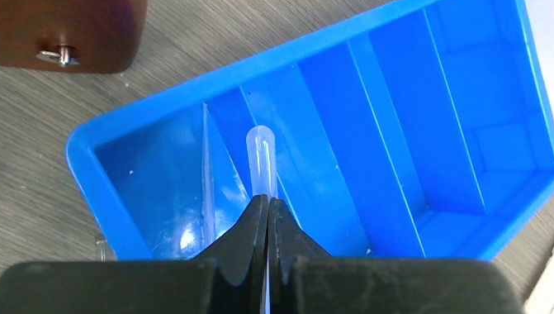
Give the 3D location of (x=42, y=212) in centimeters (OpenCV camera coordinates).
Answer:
(-13.4, 3.2, 19.9)

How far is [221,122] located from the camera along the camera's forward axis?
234 millimetres

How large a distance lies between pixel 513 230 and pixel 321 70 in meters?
0.194

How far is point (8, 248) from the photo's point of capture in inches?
7.52

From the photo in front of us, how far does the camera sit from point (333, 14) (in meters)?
0.304

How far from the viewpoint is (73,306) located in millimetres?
31

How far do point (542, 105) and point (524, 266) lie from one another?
0.788 ft

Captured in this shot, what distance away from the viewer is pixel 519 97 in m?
0.316

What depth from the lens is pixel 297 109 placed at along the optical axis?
0.277 meters

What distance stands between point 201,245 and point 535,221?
1.445 feet

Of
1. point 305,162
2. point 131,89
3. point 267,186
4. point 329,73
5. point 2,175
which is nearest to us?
point 267,186

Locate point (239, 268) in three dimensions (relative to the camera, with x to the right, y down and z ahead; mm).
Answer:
(-8, 24, 77)

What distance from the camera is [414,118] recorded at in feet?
1.030

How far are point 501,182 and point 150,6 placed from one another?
0.337 m

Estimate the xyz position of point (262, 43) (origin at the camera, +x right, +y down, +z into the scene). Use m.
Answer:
(-0.011, -0.085, 0.270)

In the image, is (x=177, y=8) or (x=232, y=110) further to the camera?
(x=177, y=8)

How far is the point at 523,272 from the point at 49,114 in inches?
20.62

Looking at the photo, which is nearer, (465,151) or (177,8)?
(177,8)

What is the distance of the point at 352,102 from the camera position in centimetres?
25.0

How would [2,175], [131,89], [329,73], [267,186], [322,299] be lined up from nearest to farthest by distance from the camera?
[322,299]
[267,186]
[2,175]
[131,89]
[329,73]

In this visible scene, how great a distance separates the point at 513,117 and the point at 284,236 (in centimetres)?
31.7

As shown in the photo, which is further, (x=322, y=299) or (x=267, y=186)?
(x=267, y=186)

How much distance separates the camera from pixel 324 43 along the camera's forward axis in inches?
7.56
